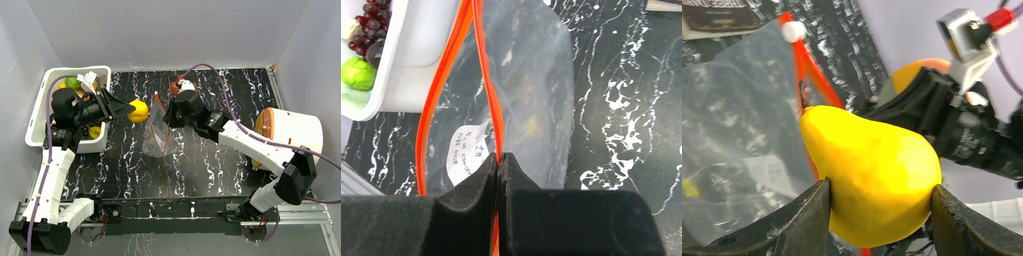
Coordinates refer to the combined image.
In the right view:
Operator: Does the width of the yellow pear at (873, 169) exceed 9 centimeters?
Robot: Nope.
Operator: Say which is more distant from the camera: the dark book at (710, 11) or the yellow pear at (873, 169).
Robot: The dark book.
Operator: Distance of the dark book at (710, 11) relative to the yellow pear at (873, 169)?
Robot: 0.465 meters.
